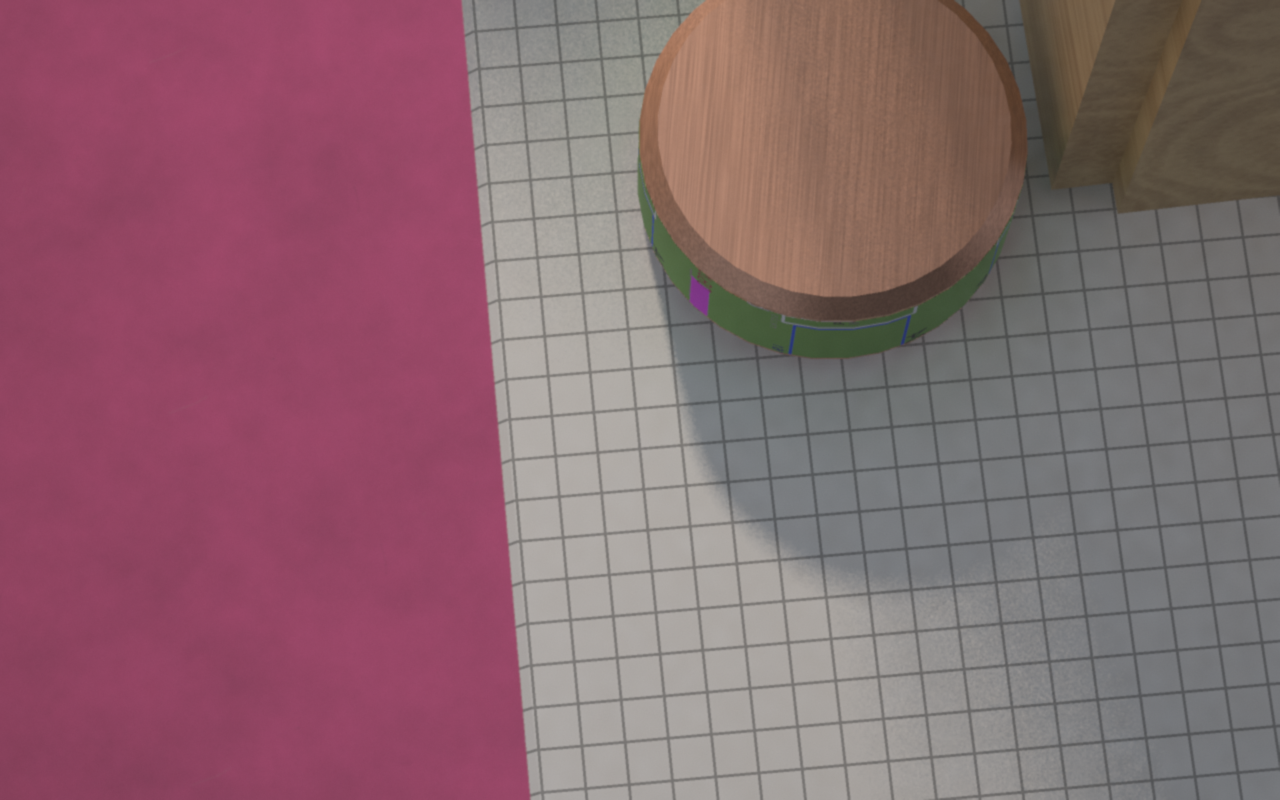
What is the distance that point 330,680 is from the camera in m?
1.698

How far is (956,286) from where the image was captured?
792mm

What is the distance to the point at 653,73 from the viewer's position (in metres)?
0.801

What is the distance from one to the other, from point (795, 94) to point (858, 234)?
35mm

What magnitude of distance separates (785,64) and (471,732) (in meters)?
0.928

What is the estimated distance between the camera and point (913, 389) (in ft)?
2.668

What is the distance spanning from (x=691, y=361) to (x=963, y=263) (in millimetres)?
67

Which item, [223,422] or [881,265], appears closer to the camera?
[881,265]

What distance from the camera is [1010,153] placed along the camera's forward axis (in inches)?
31.22

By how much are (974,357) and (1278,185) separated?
79 millimetres

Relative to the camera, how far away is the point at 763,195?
0.789 m

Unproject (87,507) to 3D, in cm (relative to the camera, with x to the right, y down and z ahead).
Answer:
(-26.0, 5.1, 172.2)

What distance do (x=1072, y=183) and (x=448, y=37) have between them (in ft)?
3.283

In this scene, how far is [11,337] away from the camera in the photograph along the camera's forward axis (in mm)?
1747

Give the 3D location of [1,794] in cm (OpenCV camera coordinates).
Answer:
(-29.4, 18.1, 168.0)

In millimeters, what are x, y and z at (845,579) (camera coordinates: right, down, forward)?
(45, 39, 800)

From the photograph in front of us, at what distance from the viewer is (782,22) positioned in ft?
2.629

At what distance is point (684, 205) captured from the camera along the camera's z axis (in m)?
0.788
